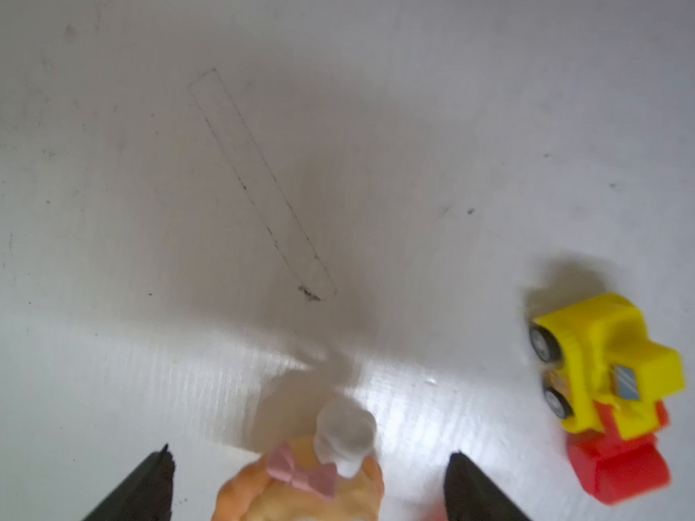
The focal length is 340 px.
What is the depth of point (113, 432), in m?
0.148
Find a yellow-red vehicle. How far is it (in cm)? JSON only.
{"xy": [599, 377], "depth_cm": 10.9}
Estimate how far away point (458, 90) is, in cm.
11.6
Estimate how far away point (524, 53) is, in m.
0.113
